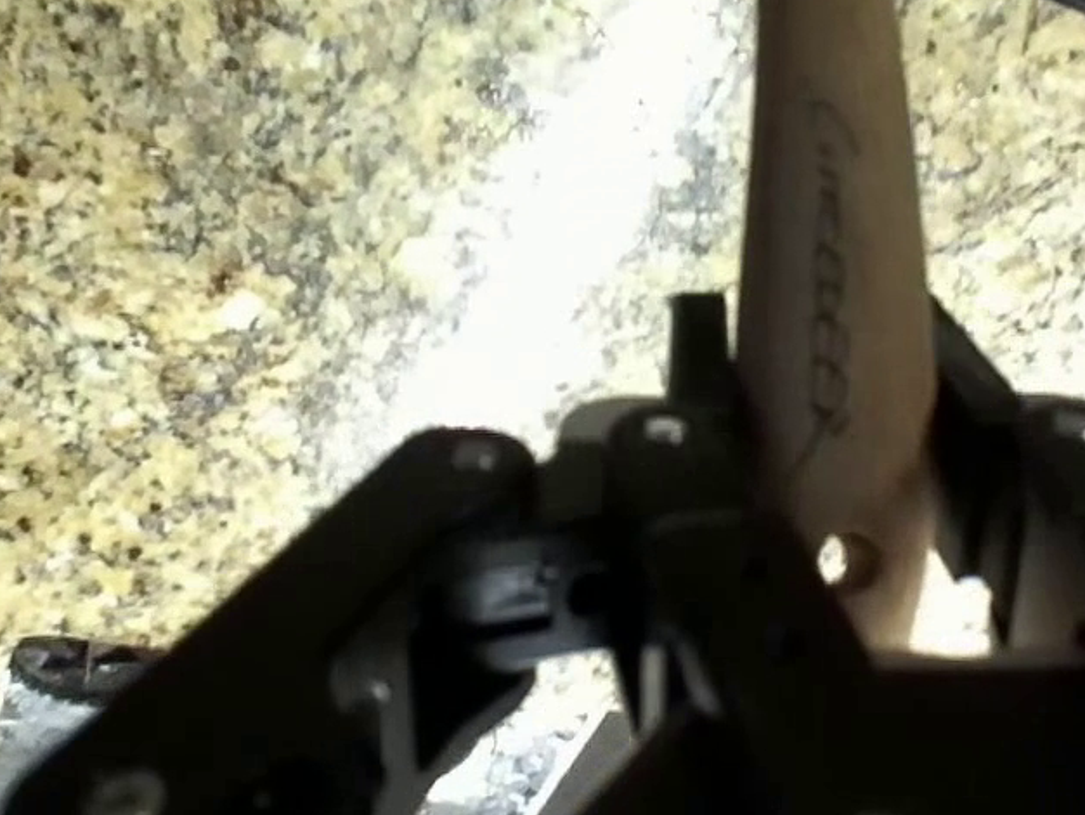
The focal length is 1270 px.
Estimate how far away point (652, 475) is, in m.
0.119
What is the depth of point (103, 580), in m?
0.509
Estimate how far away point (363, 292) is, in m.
0.451
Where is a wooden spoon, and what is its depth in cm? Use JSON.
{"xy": [831, 300], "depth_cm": 13.9}
